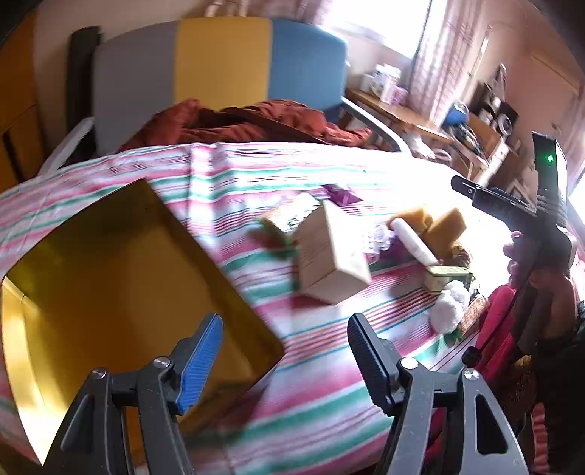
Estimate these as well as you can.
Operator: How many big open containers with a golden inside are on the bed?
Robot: Just one.
Operator: For my depth test, please say which of the green tin located at 447,277 and the purple packet located at 341,194 is the farther object.
Robot: The purple packet
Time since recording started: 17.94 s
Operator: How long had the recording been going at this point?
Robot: 17.94 s
Operator: Which is the far one, the striped bedsheet located at 312,398 or the gold open box located at 101,277?
Robot: The gold open box
Operator: In this image, which is closer: the tan box located at 328,254 or the white tube located at 415,243?
Robot: The tan box
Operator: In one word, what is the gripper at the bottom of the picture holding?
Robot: Nothing
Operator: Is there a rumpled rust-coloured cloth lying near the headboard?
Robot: Yes, there is.
